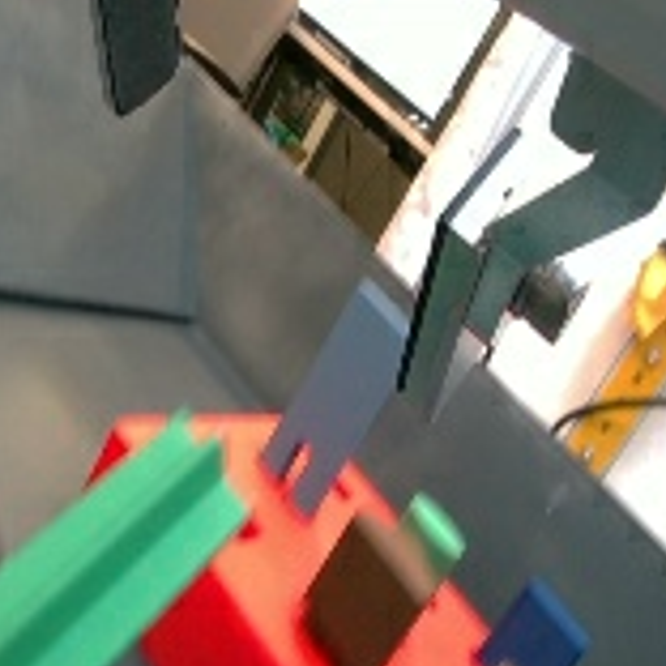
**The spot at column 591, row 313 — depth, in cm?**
I'd estimate 64.3 centimeters.

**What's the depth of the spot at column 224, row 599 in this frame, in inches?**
It's roughly 11.1 inches from the lens.

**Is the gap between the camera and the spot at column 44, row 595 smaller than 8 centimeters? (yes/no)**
no

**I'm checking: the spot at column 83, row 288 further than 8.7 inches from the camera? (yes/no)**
yes

